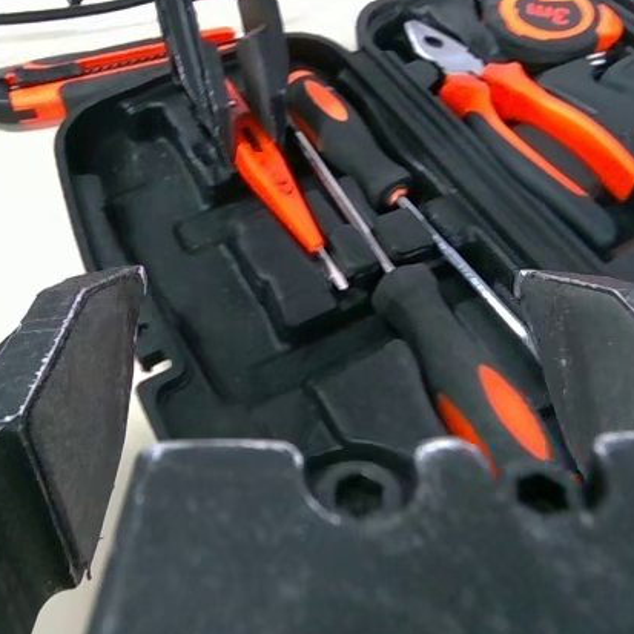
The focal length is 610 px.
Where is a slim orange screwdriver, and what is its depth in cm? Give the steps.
Position in the image: (260, 163)
Opposite edges: (263, 200), (294, 180)
Apparent span = √((294 - 263)² + (200 - 180)²) = 37 px
Actual span ≈ 1.4 cm
Distance from the camera = focal length × actual span / apparent span = 610 × 1.4 / 37 = 23.1 cm
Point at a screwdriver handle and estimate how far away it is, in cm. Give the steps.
Position in the image: (324, 117)
Opposite edges: (322, 156), (363, 121)
Apparent span = √((363 - 322)² + (156 - 121)²) = 54 px
Actual span ≈ 2.3 cm
Distance from the camera = focal length × actual span / apparent span = 610 × 2.3 / 54 = 26.0 cm
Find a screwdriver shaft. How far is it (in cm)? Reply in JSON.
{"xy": [468, 272], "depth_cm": 22.2}
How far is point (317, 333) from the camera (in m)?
0.218
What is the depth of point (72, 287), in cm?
7.9
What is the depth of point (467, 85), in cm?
26.3
